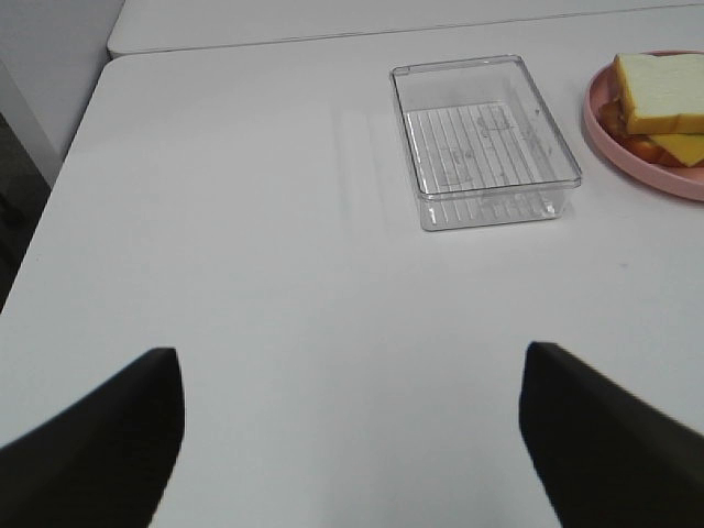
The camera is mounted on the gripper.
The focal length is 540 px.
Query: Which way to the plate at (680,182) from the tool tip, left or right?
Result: right
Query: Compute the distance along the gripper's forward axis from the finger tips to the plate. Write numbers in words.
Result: thirty-five centimetres
